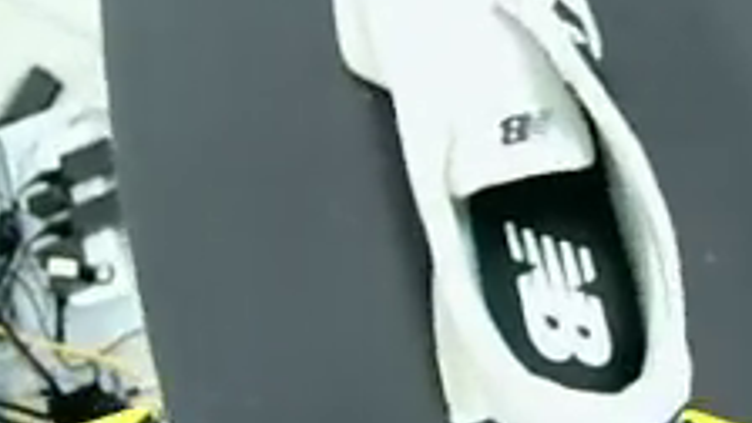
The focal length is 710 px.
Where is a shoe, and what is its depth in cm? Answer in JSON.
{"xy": [501, 172], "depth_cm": 22.9}
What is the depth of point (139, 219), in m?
0.320
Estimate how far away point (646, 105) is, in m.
0.326
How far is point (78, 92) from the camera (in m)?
1.172
